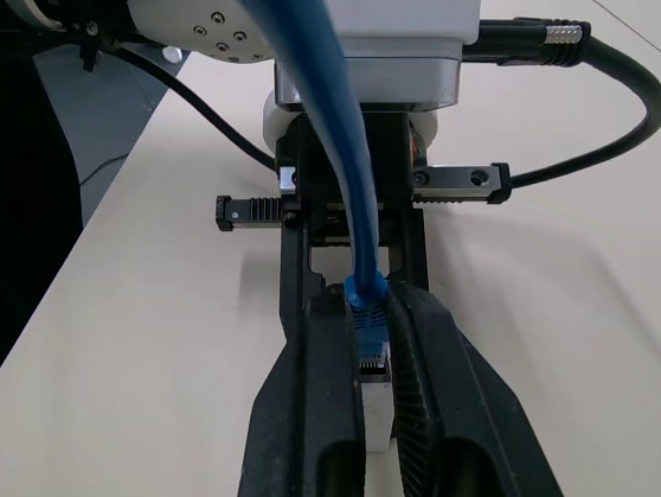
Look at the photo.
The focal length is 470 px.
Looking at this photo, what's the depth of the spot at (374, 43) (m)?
0.096 m.
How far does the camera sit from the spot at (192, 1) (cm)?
18.2 cm.
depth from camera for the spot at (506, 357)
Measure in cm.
17.4 cm.
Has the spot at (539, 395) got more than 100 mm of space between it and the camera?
Yep.
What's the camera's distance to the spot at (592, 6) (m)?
0.420 m.
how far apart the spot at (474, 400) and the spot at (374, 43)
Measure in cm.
7.1 cm.
